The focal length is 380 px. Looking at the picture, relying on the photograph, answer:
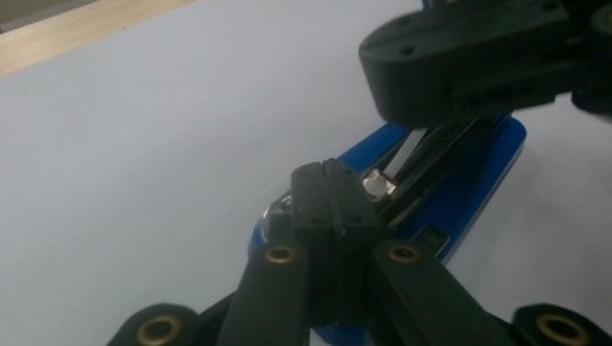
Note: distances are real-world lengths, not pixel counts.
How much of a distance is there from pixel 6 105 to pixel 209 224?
13.6 centimetres

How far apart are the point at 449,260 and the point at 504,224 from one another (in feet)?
0.102

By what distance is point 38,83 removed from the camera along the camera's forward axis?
19.8 centimetres

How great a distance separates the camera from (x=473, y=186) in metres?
0.151

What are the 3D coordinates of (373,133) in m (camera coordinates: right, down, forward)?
(0.030, -0.018, 0.169)

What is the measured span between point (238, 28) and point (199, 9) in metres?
0.041

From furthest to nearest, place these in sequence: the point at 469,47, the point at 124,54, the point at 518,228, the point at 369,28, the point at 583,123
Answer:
1. the point at 369,28
2. the point at 124,54
3. the point at 583,123
4. the point at 518,228
5. the point at 469,47

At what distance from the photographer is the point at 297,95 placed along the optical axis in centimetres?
20.1

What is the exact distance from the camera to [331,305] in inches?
2.66

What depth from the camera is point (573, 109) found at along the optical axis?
0.667ft

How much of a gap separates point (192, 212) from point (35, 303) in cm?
6.0

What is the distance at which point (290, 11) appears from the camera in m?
0.263

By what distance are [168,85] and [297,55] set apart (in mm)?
78

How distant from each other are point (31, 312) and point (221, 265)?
64mm

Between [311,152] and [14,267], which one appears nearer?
[14,267]

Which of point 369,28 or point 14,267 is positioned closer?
point 14,267

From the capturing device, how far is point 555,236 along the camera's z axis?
0.150 meters

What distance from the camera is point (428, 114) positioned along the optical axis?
88 mm

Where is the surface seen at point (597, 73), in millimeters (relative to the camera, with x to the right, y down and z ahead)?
(55, -19, 74)

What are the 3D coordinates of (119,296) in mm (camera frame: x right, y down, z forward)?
(-64, 42, 124)

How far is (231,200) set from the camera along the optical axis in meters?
0.153

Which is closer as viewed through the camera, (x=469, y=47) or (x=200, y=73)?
(x=469, y=47)

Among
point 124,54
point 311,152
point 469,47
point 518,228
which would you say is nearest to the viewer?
point 469,47
